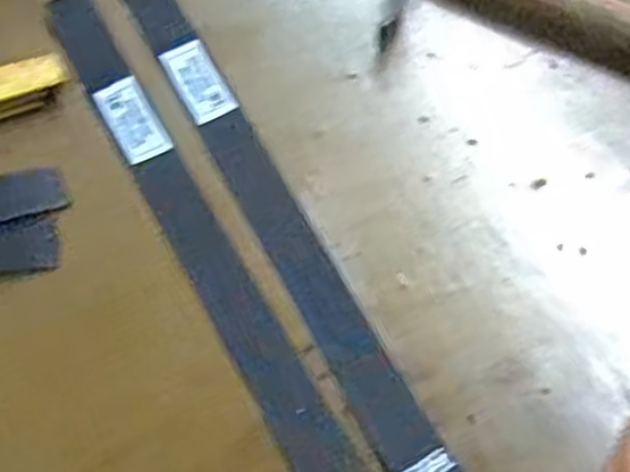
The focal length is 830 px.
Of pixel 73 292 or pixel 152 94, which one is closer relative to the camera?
pixel 73 292

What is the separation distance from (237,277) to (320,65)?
4.85 inches

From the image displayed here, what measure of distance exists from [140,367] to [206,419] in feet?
0.127

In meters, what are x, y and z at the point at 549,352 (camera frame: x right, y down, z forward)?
(0.104, 0.051, 0.362)

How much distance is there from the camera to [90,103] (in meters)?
0.421

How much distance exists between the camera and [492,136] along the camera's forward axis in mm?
409

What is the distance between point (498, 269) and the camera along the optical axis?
38.1 cm

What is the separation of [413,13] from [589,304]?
17.7cm

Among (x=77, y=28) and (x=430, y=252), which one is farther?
(x=77, y=28)

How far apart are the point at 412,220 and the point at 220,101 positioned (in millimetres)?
115

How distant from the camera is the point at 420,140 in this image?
413mm

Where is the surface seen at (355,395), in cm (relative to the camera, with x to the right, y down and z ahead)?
(1.8, 6.9, 35.7)

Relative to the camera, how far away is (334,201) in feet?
1.309

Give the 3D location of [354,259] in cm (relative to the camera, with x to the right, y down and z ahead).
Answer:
(1.9, 1.1, 38.4)

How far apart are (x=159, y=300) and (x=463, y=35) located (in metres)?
0.205

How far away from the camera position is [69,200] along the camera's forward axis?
40.2 cm

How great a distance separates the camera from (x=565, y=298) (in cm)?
37.3

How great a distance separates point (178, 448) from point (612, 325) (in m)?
0.198

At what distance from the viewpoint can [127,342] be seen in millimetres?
374

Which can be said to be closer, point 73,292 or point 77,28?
point 73,292

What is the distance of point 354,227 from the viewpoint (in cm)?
39.3
